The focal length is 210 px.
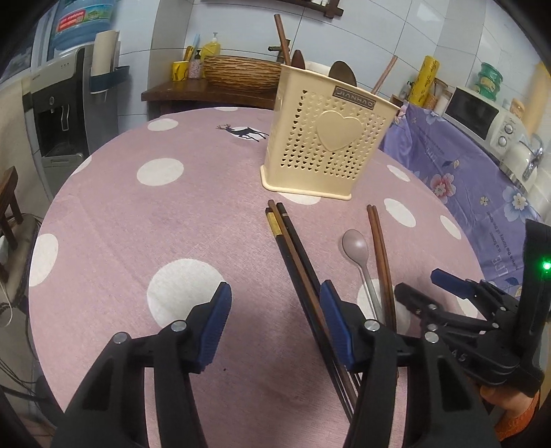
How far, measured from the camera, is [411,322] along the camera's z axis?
176mm

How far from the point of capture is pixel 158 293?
5.73 inches

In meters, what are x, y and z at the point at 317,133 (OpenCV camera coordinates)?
(0.046, -0.109, 0.214)

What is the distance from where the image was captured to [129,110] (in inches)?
25.53

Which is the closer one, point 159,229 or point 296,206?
point 159,229

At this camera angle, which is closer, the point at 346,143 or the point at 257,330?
the point at 257,330

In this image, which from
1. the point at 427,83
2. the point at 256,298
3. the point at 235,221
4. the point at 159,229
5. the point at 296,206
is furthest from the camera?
the point at 427,83

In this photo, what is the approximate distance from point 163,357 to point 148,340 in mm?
16

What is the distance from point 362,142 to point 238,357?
257 millimetres

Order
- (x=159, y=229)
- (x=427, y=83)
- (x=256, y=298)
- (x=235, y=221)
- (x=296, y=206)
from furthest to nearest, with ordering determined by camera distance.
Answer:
(x=427, y=83), (x=296, y=206), (x=235, y=221), (x=159, y=229), (x=256, y=298)

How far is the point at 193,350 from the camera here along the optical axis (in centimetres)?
6.1

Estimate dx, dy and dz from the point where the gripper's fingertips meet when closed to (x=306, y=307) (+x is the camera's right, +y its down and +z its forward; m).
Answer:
(0.026, 0.028, 0.035)

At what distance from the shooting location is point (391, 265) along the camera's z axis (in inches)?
8.92

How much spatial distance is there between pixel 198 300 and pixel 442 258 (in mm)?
350

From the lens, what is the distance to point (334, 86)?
0.172 meters

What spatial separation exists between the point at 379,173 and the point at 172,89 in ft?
2.556

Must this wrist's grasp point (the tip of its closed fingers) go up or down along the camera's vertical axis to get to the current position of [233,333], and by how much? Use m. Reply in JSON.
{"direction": "down", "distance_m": 0.040}

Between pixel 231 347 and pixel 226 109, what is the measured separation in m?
0.552

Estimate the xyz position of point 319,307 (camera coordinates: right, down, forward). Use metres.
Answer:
(0.037, 0.064, 0.167)

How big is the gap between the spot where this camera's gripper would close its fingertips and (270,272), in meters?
0.055

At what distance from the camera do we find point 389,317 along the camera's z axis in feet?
0.556

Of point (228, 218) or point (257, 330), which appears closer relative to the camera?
point (257, 330)

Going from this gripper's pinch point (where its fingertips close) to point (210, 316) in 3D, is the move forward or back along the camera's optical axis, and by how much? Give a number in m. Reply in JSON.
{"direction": "back", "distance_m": 0.050}

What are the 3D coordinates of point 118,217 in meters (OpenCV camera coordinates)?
(-0.172, -0.015, 0.183)

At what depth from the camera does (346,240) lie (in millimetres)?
222

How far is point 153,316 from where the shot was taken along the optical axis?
13.1 centimetres

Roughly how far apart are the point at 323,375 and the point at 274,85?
910 mm
